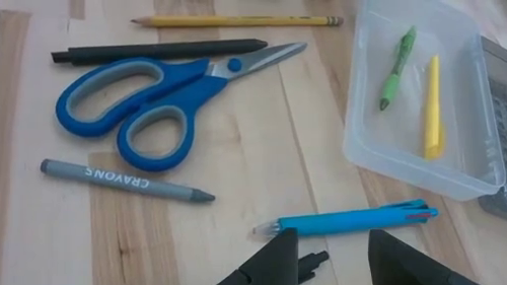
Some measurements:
Is the grey crayon seen at x=60, y=168 to your left, gripper-wise?
Answer:
yep
How far in front of the tool tip does the yellow pencil seen at x=167, y=20 sit along the gripper's axis, ignoring sideways offset (cm)? Roughly is fine. Say it as you would aloud.
Answer:
seventeen centimetres
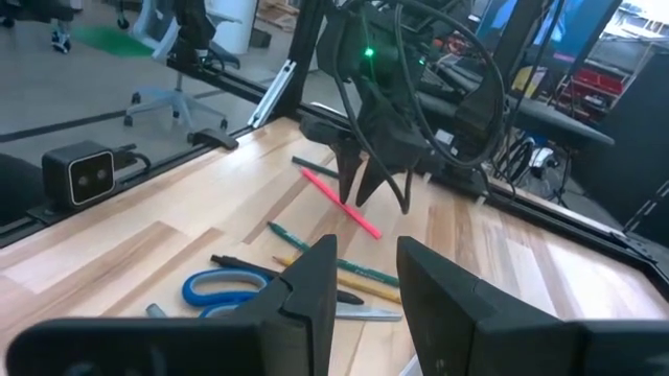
Is the black pen seen at x=226, y=261 to your left, gripper-wise?
Answer:
yep
How far in front of the tool tip does the yellow pencil seen at x=349, y=282 sit along the gripper's axis, ignoring sideways offset (cm)? Roughly is fine. Say it as you would aloud.
Answer:
nineteen centimetres
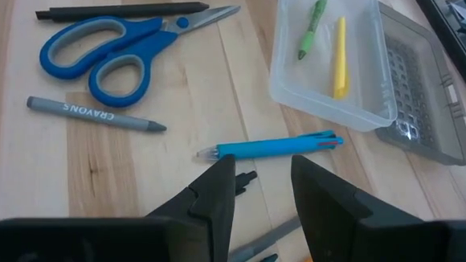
Is the grey crayon seen at x=41, y=104 to your left, gripper-wise?
Answer:
yep
How far in front of the tool tip does the grey crayon seen at x=41, y=104 sit along the gripper's axis, ignoring sideways offset (cm)? Roughly is fine. Say it as you would aloud.
Answer:
six centimetres
